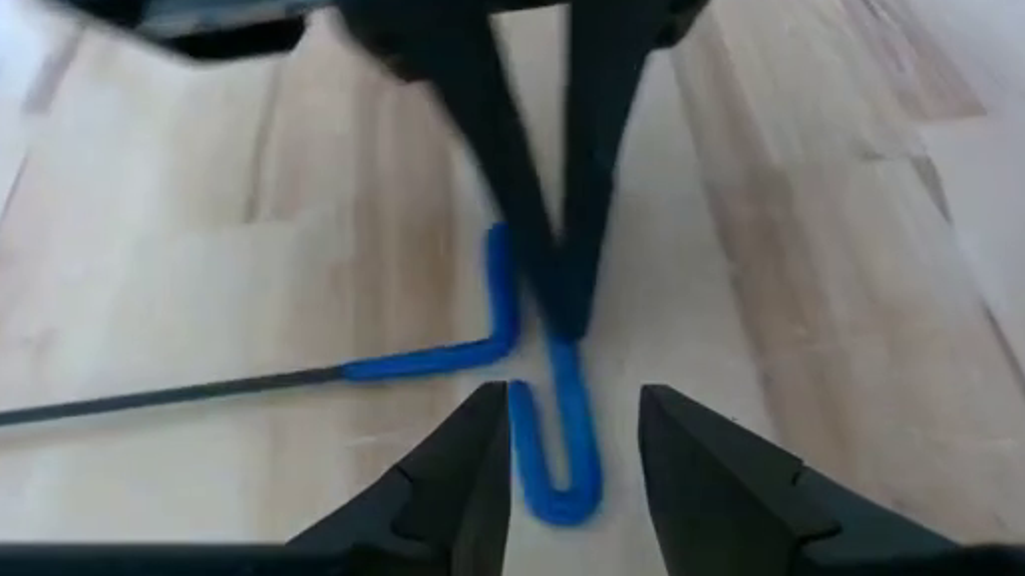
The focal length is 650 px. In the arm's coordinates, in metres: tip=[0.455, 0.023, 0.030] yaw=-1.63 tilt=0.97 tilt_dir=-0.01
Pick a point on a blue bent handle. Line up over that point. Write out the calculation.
Blue bent handle: pixel (565, 505)
Spot straight below the gripper: (577, 479)
Gap right in the picture ≈ -0.003 m
Gap up in the picture ≈ -0.005 m
Picture right, in the arm's axes = (cos(yaw), sin(yaw)) = (cos(-1.63), sin(-1.63)) = (-0.059, -0.998)
Picture up, in the arm's axes = (-sin(yaw), cos(yaw)) = (0.998, -0.059)
Move = gap right · picture right + gap up · picture up = -0.003 · (-0.059, -0.998) + (-0.005) · (0.998, -0.059) = (-0.005, 0.003) m
Target = tip + move = (0.455, 0.023) + (-0.005, 0.003) = (0.450, 0.026) m
Length of the move = √((-0.005)² + 0.003²) = 0.006 m
Lined up to begin with (within 0.02 m)? 0.006 < 0.02, so yes
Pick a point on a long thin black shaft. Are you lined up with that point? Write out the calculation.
Long thin black shaft: pixel (90, 407)
Spot straight below the gripper: (577, 479)
Gap right in the picture ≈ -0.113 m
Gap up in the picture ≈ 0.019 m
Picture right, in the arm's axes = (cos(yaw), sin(yaw)) = (cos(-1.63), sin(-1.63)) = (-0.059, -0.998)
Picture up, in the arm's axes = (-sin(yaw), cos(yaw)) = (0.998, -0.059)
Move = gap right · picture right + gap up · picture up = -0.113 · (-0.059, -0.998) + 0.019 · (0.998, -0.059) = (0.026, 0.112) m
Target = tip + move = (0.455, 0.023) + (0.026, 0.112) = (0.481, 0.135) m
Length of the move = √(0.026² + 0.112²) = 0.115 m
Lined up (within 0.02 m)? 0.115 ≥ 0.02, so no
